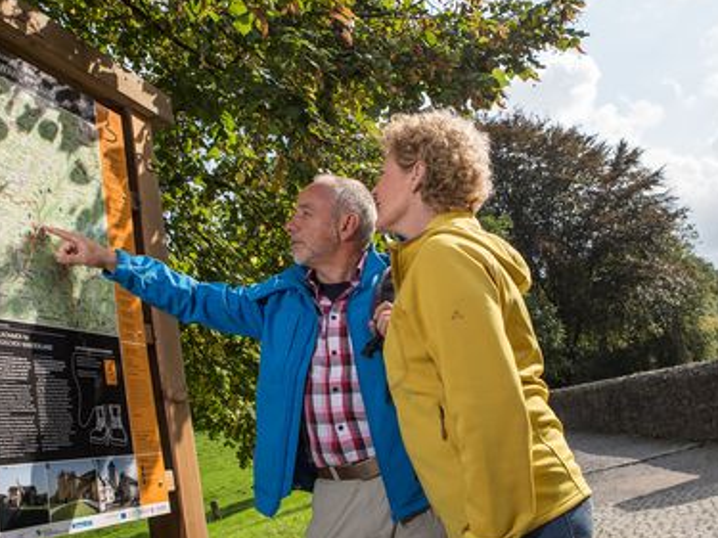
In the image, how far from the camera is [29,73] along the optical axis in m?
2.97

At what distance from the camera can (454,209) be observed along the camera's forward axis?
91.6 inches

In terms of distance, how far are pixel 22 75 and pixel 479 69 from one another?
4437 millimetres

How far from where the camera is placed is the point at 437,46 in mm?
6215

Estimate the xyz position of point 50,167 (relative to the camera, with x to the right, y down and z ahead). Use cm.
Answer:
(-117, -39, 295)

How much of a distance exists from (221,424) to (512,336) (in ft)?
21.4

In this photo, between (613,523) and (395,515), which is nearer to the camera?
(395,515)

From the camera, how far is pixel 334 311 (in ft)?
9.58

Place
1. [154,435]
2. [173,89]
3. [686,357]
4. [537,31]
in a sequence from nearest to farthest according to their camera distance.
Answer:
[154,435] → [173,89] → [537,31] → [686,357]

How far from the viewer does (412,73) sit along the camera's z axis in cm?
605

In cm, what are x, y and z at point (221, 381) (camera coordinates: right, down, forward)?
(-132, 108, 753)

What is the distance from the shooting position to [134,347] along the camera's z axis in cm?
312

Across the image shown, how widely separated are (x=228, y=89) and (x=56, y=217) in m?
2.48

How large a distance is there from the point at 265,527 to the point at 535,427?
12.8 metres

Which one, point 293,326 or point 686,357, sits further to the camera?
point 686,357

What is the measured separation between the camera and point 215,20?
5531 millimetres

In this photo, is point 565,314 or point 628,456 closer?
point 628,456

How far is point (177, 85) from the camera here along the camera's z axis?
576cm

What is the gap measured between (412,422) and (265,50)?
3.93 meters

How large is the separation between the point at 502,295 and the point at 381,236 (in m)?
5.61

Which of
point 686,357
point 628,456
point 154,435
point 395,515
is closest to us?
point 395,515

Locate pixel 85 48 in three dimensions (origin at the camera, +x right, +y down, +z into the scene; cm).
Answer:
(-114, -91, 322)

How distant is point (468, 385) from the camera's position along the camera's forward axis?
1.85 metres
